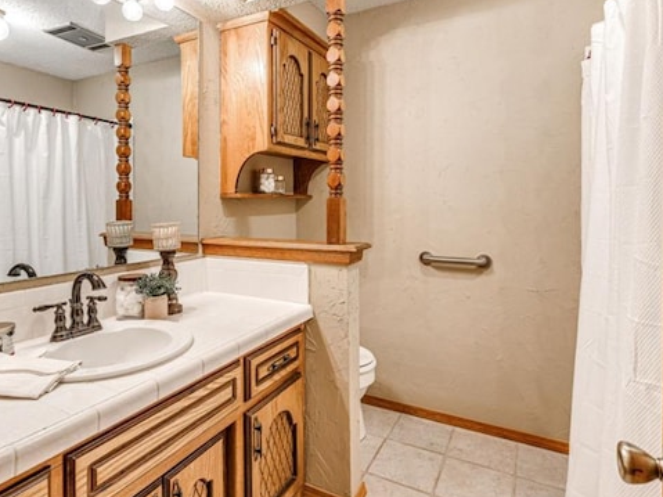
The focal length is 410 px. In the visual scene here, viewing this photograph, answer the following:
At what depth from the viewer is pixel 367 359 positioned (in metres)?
2.11

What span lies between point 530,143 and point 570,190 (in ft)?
0.98

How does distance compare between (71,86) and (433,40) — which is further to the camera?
(433,40)

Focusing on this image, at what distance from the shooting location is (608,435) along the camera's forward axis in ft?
4.02

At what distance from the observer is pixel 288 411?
5.17 feet

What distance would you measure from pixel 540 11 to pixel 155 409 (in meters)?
2.40

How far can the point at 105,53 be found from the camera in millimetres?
1463

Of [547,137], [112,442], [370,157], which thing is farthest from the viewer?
[370,157]

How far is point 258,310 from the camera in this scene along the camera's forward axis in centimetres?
157

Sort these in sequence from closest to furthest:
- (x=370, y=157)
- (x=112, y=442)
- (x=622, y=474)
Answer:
(x=622, y=474), (x=112, y=442), (x=370, y=157)

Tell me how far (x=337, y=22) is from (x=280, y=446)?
165cm

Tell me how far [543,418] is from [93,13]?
107 inches

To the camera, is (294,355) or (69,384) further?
(294,355)

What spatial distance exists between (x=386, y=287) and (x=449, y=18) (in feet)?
5.10

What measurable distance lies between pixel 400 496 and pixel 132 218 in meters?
1.61

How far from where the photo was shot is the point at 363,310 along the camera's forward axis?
8.51 ft

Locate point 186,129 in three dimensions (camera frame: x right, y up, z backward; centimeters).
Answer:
(-67, 55, -181)

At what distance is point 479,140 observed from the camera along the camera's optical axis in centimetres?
222

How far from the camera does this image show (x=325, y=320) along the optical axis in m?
1.65

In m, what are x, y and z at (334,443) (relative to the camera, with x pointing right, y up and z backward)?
(0.01, -0.77, -1.69)

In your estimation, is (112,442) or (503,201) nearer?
(112,442)

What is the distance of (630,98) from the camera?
3.36 ft

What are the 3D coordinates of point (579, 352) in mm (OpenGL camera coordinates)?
(825, -342, -1464)
